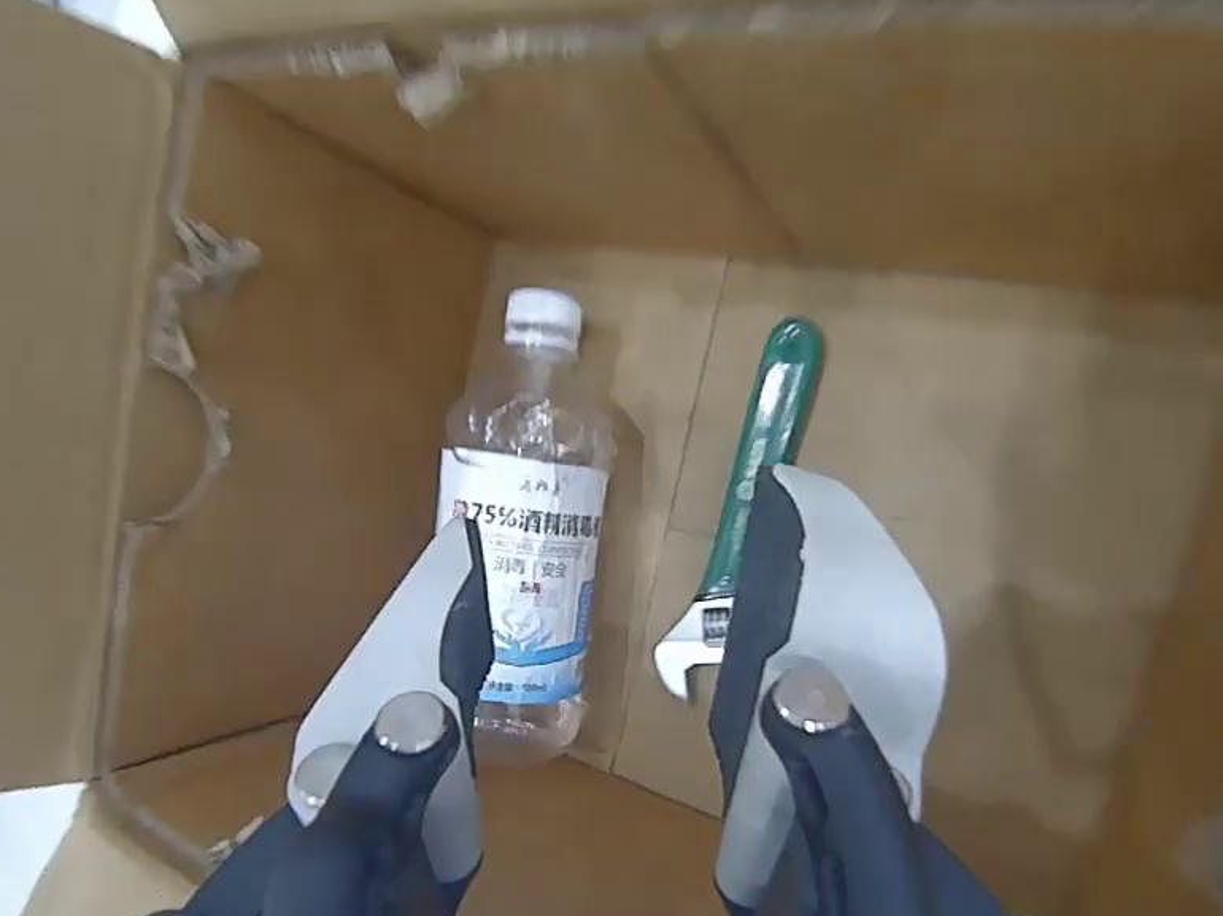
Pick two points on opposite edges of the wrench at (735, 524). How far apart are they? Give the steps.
Actual span: about 15.3 cm
Opposite edges: (673, 695), (809, 322)
Span in pixels = sqrt((809 - 673)^2 + (695 - 322)^2) = 397 px
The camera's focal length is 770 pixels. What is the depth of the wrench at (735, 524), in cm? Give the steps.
Distance from the camera = focal length * actual span / span in pixels = 770 * 15.3 / 397 = 29.7 cm
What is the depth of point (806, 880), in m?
0.071
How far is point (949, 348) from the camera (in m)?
0.263
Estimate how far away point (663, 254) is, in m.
0.306
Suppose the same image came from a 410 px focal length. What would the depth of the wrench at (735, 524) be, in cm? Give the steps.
Distance from the camera = focal length * actual span / span in pixels = 410 * 15.3 / 397 = 15.8 cm
